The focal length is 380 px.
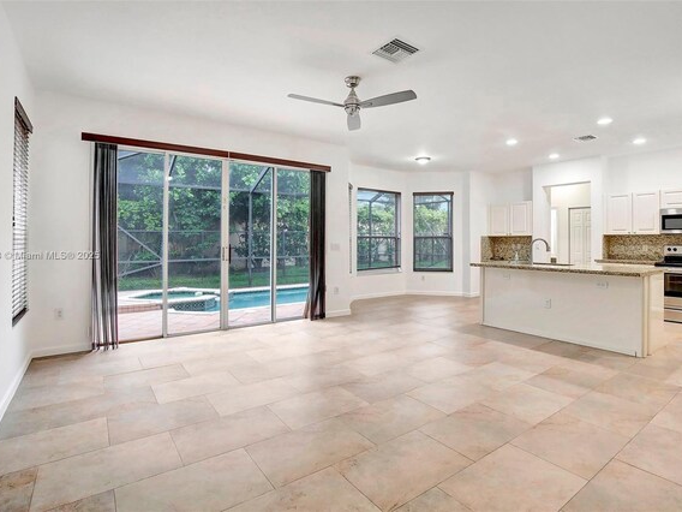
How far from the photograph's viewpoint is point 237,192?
5541 millimetres

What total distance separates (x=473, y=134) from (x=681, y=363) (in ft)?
12.3

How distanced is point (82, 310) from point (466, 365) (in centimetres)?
430

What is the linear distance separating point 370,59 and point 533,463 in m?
3.28

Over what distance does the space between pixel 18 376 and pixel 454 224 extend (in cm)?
807

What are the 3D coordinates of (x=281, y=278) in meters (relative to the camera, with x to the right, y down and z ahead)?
(-0.93, 0.35, 5.97)

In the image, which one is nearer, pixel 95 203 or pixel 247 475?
pixel 247 475

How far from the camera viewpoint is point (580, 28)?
9.82 ft

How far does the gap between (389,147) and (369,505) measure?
5.76m

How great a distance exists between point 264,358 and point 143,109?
11.0 ft

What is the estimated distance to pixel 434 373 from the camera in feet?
12.1

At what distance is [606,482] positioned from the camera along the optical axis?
2046 millimetres

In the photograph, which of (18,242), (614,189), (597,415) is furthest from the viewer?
(614,189)

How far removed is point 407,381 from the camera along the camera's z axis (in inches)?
137

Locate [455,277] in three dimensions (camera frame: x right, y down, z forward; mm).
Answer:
(2646, 487, 8963)

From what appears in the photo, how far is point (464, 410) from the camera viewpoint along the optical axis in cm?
289

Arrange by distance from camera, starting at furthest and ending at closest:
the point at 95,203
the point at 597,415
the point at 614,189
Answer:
the point at 614,189 > the point at 95,203 > the point at 597,415

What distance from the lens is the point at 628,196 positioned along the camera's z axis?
22.5 ft

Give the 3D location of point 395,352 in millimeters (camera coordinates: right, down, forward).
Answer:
(617, 1097, 4375)

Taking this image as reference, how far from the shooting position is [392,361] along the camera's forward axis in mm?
4064

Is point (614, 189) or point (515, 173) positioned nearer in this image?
point (614, 189)

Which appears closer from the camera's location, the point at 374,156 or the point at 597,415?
the point at 597,415

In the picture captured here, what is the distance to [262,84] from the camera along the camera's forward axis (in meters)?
3.96
